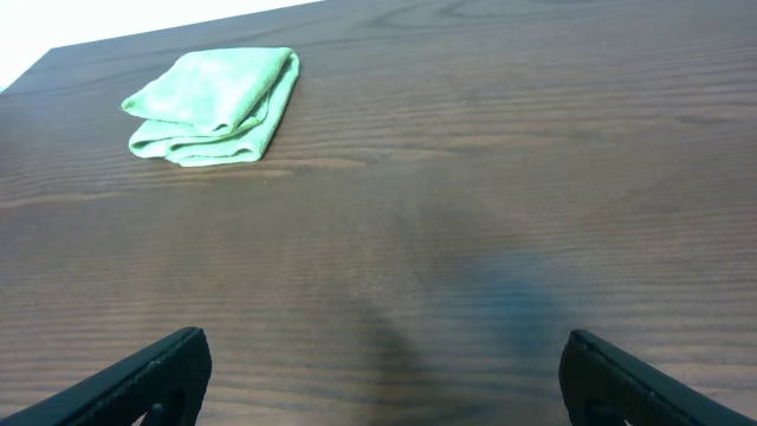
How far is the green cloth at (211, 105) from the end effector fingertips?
Around 330 millimeters, I'd say.
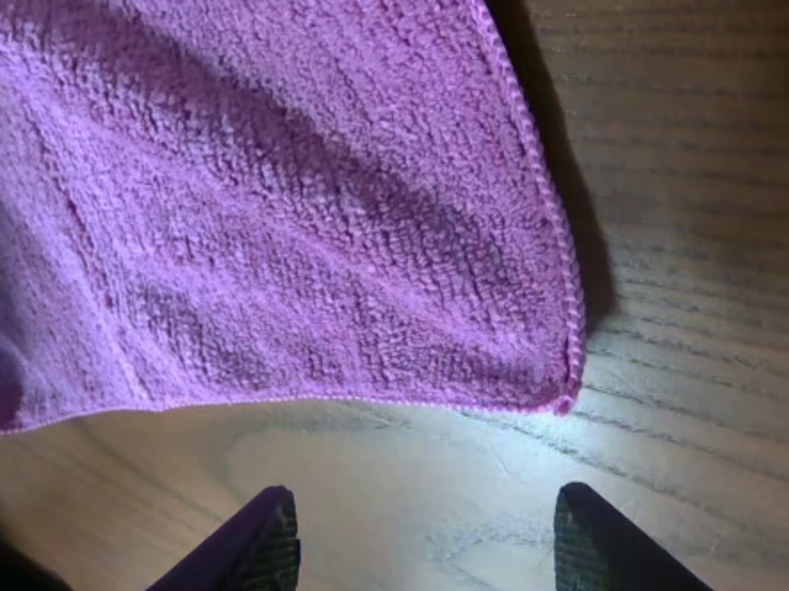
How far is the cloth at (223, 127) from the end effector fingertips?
Around 105 millimeters, I'd say.
